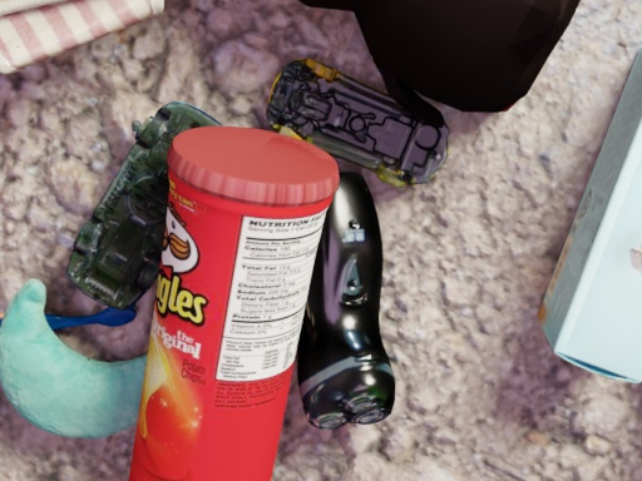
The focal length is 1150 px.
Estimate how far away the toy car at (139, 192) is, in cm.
64.3
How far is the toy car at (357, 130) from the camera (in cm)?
64.2
